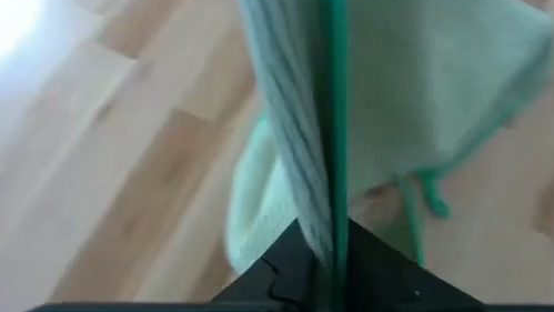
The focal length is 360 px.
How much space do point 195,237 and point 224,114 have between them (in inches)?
3.33

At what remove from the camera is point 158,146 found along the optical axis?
0.243 m

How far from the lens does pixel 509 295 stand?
209mm

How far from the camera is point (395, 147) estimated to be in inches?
8.84

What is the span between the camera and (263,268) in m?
0.070

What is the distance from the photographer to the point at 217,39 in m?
0.273

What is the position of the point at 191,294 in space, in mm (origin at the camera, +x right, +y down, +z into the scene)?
(-50, 82, 211)

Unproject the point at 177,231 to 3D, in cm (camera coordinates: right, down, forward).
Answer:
(-6.1, 4.7, 22.4)

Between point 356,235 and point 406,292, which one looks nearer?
point 406,292

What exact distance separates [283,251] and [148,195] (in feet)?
0.573

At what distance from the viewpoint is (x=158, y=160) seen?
0.240m

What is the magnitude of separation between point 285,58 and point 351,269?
0.048 m

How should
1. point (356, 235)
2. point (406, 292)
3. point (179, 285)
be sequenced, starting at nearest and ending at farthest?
1. point (406, 292)
2. point (356, 235)
3. point (179, 285)

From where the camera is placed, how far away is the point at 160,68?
0.868ft

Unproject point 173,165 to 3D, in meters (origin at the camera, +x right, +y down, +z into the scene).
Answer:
(-0.067, 0.007, 0.239)

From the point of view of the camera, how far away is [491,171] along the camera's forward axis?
0.237 meters

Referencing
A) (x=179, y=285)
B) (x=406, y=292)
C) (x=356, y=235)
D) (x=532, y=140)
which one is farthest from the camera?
(x=532, y=140)

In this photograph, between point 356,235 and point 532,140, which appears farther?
point 532,140

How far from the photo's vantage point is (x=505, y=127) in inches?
9.80

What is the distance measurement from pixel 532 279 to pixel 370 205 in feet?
0.362

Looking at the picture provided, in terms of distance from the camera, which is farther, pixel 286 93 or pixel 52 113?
pixel 52 113

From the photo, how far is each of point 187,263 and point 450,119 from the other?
191 millimetres

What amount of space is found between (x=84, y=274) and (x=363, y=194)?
0.579ft
